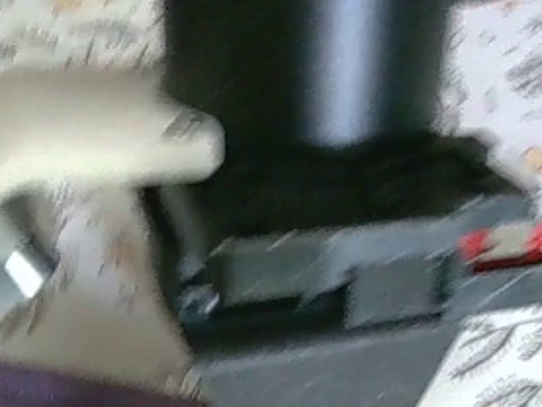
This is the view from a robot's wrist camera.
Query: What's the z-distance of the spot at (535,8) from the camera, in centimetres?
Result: 31.2
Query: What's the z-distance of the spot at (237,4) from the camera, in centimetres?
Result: 12.7
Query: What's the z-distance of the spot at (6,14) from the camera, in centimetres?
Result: 32.4
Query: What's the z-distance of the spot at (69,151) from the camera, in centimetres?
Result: 12.9
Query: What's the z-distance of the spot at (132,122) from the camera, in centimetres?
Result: 13.3
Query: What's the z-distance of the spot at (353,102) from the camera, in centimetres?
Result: 13.2
